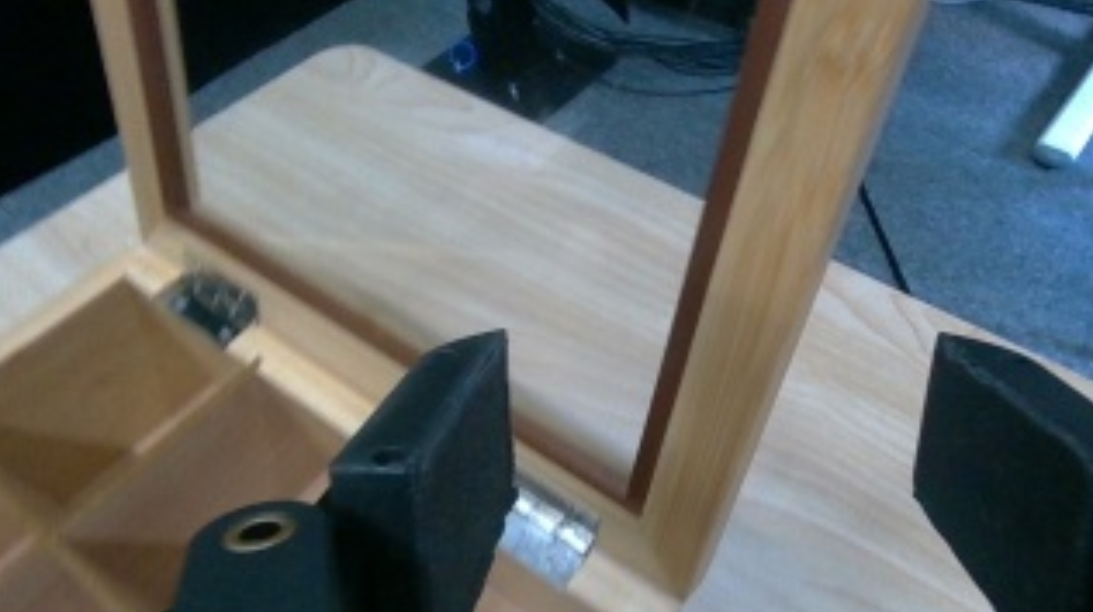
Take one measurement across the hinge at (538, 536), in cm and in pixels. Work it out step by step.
Real size ~ 1.8 cm
Edge pixels: (523, 560), (561, 503)
Size in the image = sqrt((561 - 523)**2 + (560 - 503)**2) = 69 px
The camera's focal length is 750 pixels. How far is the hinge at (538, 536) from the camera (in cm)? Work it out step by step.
Depth = focal length * real size / size in the image = 750 * 1.8 / 69 = 19.6 cm
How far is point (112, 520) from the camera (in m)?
0.21
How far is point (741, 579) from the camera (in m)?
0.26
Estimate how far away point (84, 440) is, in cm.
26.8
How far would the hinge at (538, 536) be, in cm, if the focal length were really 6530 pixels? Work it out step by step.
Depth = focal length * real size / size in the image = 6530 * 1.8 / 69 = 170.3 cm
